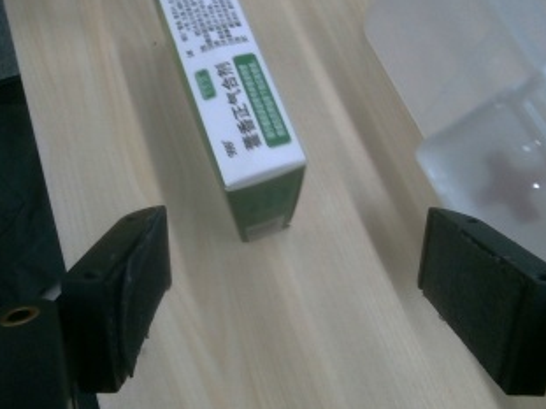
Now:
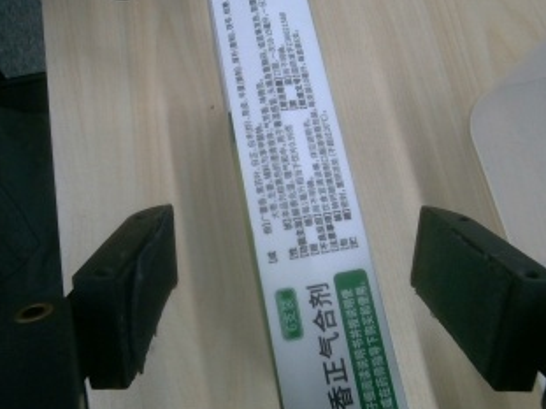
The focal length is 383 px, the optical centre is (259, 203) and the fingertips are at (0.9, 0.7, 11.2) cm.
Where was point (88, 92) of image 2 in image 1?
[49, 45]
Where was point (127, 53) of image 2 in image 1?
[78, 11]
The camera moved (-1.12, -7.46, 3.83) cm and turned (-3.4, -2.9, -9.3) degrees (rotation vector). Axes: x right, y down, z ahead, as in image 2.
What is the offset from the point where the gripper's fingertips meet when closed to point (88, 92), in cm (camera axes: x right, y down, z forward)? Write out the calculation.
Same point in image 1: (49, 45)
Lens distortion: small
Corrected for the turn = (49, 45) rotated by (3.4, 2.9, 9.3) degrees = (98, -9)
Parallax in y = -9 - 92 = -101 px
Pixels from centre = -9 - 203 = -212 px
Depth = (focal length · move down - pixels from centre · move ahead) / parallax = (383 · (-7.46) - (-212) · 3.83) / (-101) = (-2857.18 - (-811.96)) / (-101) = -2045.22 / (-101) = 20.2 cm
Right of the camera = (x - centre x) · depth / focal length = (88 - 259) · 20.2 / 383 = -9.0 cm
Down from the camera = (y - centre y) · depth / focal length = (92 - 203) · 20.2 / 383 = -5.9 cm
Offset = (right, down, depth) - fingertips = (-9.0, -5.9, 20.2) - (0.9, 0.7, 11.2) = (-9.9, -6.6, 9.0) cm
Is that point where the fingertips would close? no
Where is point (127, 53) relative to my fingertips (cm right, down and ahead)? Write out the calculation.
Same point in image 1: (78, 11)
Lens distortion: small
Corrected for the turn = (78, 11) rotated by (3.4, 2.9, 9.3) degrees = (131, -40)
Parallax in y = -40 - 53 = -93 px
Pixels from centre = -40 - 203 = -243 px
Depth = (focal length · move down - pixels from centre · move ahead) / parallax = (383 · (-7.46) - (-243) · 3.83) / (-93) = (-2857.18 - (-930.69)) / (-93) = -1926.49 / (-93) = 20.7 cm
Right of the camera = (x - centre x) · depth / focal length = (127 - 259) · 20.7 / 383 = -7.1 cm
Down from the camera = (y - centre y) · depth / focal length = (53 - 203) · 20.7 / 383 = -8.1 cm
Offset = (right, down, depth) - fingertips = (-7.1, -8.1, 20.7) - (0.9, 0.7, 11.2) = (-8.0, -8.8, 9.5) cm
Is that point where the fingertips would close? no
